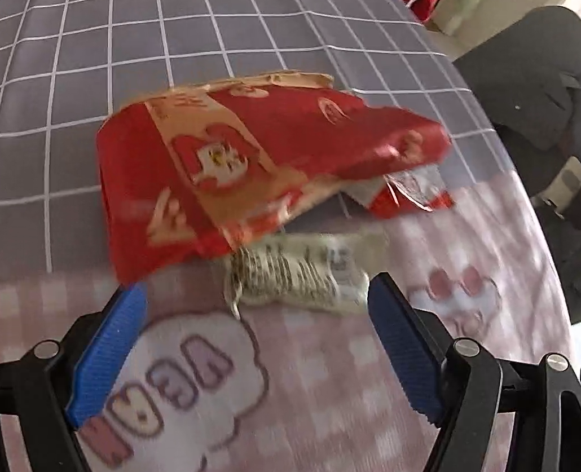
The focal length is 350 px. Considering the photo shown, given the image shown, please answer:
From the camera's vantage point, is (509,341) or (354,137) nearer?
(354,137)

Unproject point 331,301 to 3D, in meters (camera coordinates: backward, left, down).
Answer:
(-0.145, -0.018, 0.028)

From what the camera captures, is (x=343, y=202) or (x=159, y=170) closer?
(x=159, y=170)

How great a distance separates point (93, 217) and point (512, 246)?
0.230 meters

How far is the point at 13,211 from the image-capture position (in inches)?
4.54

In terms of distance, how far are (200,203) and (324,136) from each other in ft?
0.131

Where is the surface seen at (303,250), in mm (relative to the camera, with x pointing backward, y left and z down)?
(-147, -5, 6)

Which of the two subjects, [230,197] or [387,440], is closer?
[230,197]

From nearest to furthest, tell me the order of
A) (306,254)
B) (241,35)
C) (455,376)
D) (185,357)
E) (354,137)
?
(455,376), (354,137), (185,357), (306,254), (241,35)

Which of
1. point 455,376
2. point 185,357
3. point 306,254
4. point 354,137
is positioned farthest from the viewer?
point 306,254

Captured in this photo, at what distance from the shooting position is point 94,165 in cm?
13.4

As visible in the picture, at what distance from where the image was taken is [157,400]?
0.112 meters

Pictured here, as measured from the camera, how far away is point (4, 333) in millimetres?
100

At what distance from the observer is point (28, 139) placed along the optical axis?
0.415ft

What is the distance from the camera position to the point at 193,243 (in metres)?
0.080

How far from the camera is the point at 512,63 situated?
46.8cm

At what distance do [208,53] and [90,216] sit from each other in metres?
0.112

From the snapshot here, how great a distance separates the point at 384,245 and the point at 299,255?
0.044 m

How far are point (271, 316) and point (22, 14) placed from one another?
247 millimetres

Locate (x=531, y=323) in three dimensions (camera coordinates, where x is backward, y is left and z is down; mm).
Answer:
(-174, -149, 60)

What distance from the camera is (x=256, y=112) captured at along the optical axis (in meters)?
0.105

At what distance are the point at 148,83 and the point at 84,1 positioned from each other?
9.9cm

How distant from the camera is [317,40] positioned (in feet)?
0.658
